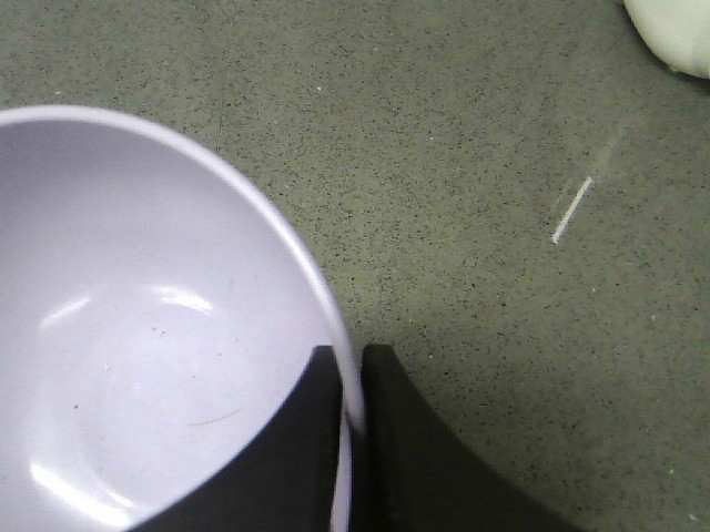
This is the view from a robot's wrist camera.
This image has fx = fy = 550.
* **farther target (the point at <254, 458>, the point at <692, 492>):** point at <692, 492>
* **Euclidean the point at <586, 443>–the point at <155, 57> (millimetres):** 509
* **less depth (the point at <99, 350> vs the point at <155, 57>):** point at <99, 350>
